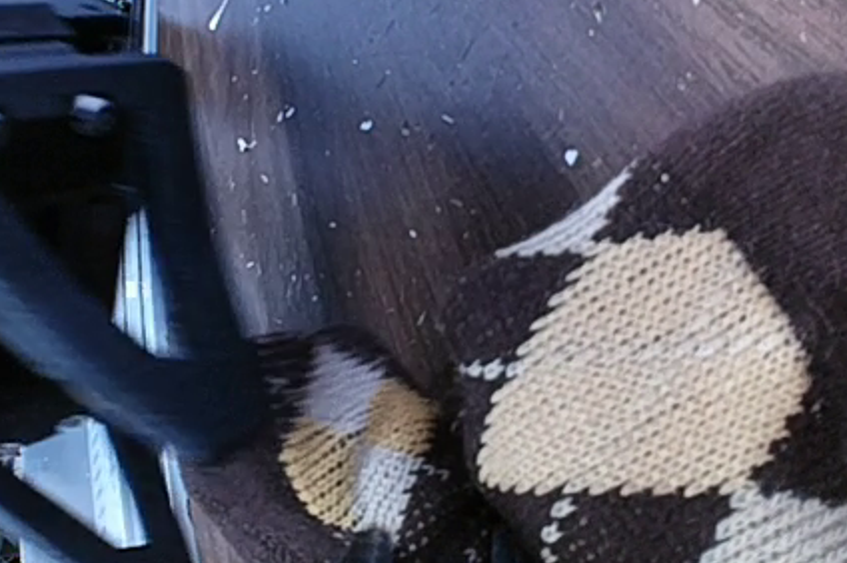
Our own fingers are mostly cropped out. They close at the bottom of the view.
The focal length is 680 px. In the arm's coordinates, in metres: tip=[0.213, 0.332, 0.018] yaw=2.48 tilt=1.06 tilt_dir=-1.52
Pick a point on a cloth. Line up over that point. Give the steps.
Cloth: at (756, 396)
Where the gripper would land: (540, 540)
Error right in the picture ≈ 0.051 m
Error up in the picture ≈ 0.023 m
Picture right, in the arm's axes = (cos(yaw), sin(yaw)) = (cos(2.48), sin(2.48)) = (-0.789, 0.614)
Picture up, in the arm's axes = (-sin(yaw), cos(yaw)) = (-0.614, -0.789)
Move = error right × picture right + error up × picture up = 0.051 × (-0.789, 0.614) + 0.023 × (-0.614, -0.789) = (-0.054, 0.013) m
New position = tip + move = (0.213, 0.332) + (-0.054, 0.013) = (0.159, 0.345) m
Distance to move = √((-0.054)² + 0.013²) = 0.056 m
Lined up to begin with (within 0.02 m)? 0.056 ≥ 0.02, so no
